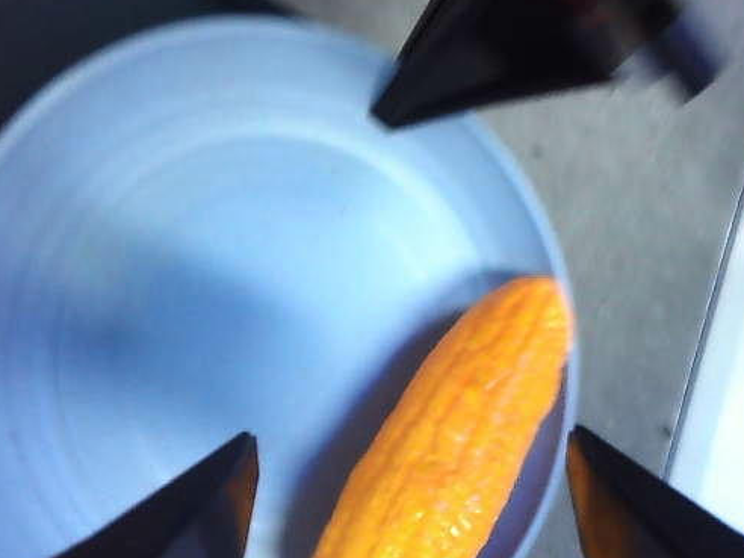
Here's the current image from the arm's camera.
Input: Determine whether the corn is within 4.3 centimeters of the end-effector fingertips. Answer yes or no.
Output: no
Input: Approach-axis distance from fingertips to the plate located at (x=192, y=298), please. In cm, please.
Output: 12.0 centimeters
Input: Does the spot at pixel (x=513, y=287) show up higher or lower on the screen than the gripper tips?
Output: higher
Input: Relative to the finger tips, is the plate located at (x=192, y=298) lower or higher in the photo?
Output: higher
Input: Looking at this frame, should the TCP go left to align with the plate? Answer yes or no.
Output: yes
